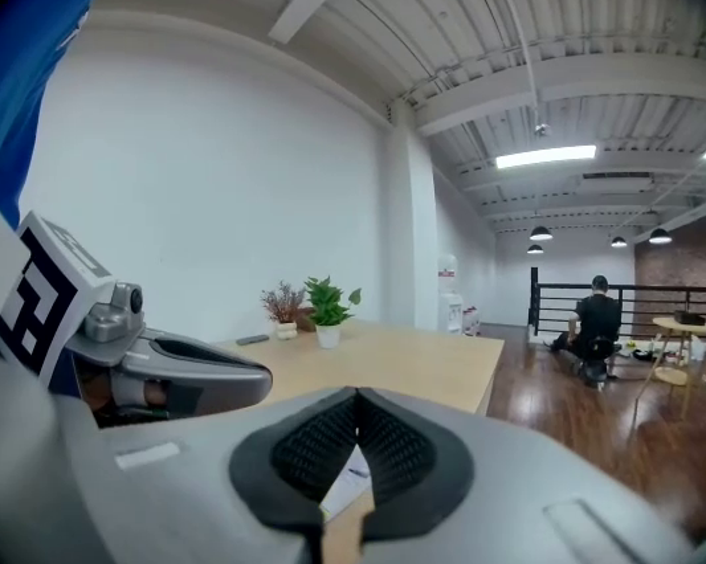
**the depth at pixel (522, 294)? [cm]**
415.7 cm

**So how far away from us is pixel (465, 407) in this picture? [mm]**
347 mm

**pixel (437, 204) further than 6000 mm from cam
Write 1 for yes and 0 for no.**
0

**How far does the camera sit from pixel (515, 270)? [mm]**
4345 mm

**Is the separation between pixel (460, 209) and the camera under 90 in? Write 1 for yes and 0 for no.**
0

